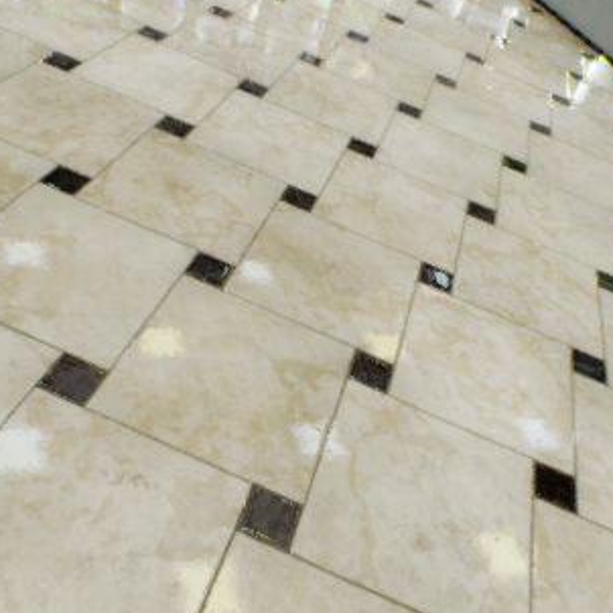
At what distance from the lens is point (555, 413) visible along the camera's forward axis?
1517 millimetres

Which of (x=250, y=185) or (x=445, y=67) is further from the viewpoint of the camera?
(x=445, y=67)

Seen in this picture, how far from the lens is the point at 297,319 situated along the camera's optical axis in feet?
4.87

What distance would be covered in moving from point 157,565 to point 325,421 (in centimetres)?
44

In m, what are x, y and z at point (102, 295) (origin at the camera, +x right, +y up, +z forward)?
(-0.44, 0.02, 1.36)

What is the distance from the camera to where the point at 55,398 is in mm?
1152

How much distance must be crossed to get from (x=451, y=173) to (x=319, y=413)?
1219 millimetres

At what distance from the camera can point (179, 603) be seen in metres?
0.97

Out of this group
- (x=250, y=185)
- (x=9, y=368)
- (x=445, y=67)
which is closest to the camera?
(x=9, y=368)

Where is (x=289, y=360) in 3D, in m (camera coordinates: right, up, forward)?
(-0.04, -0.12, 1.39)

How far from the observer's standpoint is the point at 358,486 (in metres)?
1.21

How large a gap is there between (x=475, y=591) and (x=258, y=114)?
1.57 metres

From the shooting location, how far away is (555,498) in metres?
1.33

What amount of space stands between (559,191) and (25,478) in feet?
6.62

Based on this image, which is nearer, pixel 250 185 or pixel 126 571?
pixel 126 571

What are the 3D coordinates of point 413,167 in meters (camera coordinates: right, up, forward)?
(0.35, 0.46, 2.17)

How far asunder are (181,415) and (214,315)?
0.28 meters

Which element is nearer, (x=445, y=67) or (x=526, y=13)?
(x=445, y=67)

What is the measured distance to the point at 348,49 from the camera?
2757 mm

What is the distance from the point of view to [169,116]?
196 centimetres

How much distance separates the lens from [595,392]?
5.29 ft

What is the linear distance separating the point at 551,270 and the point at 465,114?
94 cm

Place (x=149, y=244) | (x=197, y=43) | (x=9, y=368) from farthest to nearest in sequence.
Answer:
(x=197, y=43) → (x=149, y=244) → (x=9, y=368)
